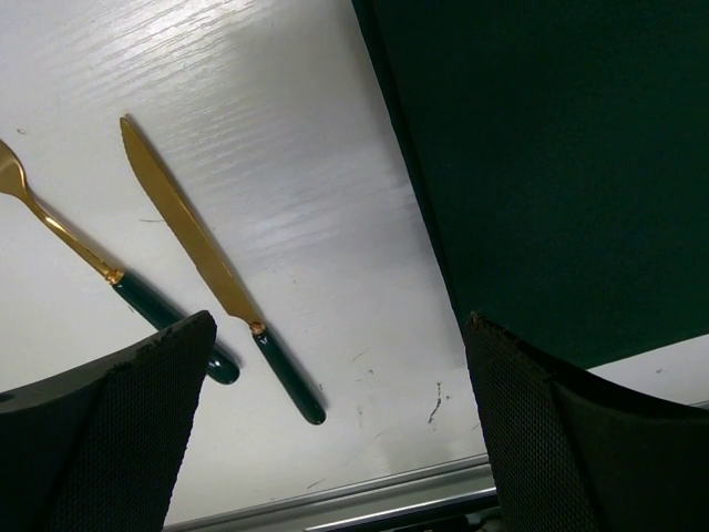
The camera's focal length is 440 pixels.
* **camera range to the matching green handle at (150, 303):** 21.0 centimeters
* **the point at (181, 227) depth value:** 19.3 centimeters
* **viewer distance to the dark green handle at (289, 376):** 24.2 centimeters
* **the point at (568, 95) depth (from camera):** 16.1 centimeters
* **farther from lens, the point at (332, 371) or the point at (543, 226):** The point at (332, 371)
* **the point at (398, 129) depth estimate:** 16.9 centimeters
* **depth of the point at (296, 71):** 15.9 centimeters
